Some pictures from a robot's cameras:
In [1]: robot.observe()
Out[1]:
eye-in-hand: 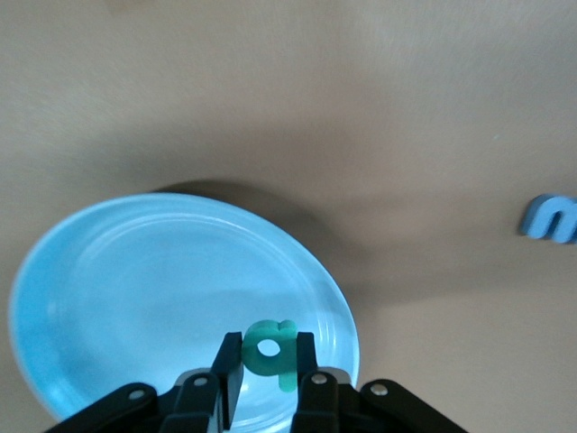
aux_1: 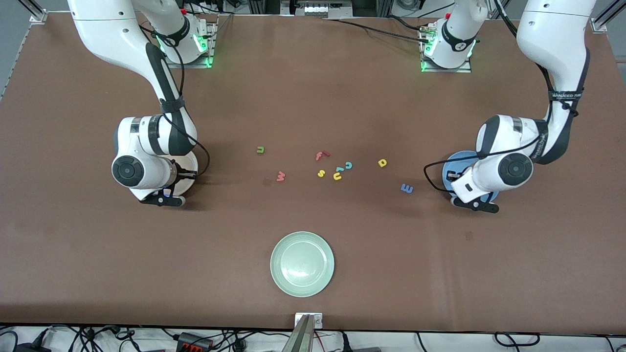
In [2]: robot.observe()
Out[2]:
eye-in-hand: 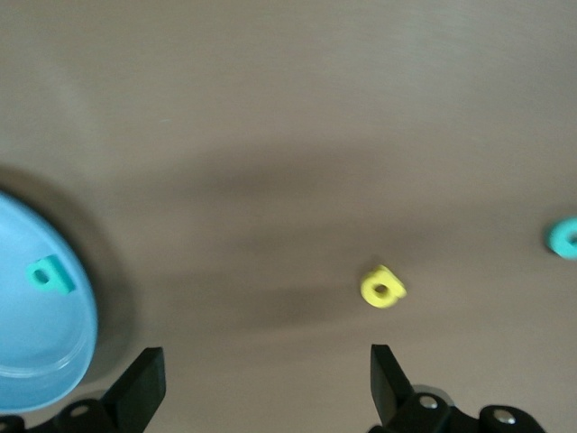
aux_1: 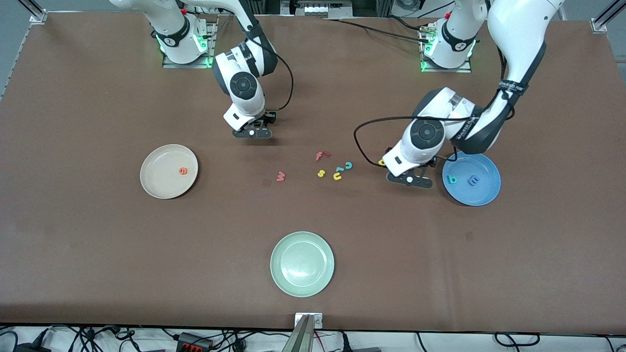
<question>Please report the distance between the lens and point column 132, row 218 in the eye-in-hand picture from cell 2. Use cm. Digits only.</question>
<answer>24.5</answer>
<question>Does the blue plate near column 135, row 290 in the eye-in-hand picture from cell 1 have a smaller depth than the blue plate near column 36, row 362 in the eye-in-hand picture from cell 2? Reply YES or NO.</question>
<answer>YES</answer>
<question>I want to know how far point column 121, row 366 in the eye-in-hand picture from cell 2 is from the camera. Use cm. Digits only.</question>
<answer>29.1</answer>
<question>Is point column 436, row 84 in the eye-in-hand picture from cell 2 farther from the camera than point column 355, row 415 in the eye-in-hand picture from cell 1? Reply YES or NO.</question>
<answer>YES</answer>
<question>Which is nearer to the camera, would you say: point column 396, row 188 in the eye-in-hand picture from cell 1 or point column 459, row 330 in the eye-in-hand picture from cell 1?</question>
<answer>point column 396, row 188 in the eye-in-hand picture from cell 1</answer>
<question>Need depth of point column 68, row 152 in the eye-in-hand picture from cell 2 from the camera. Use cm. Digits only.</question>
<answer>23.4</answer>
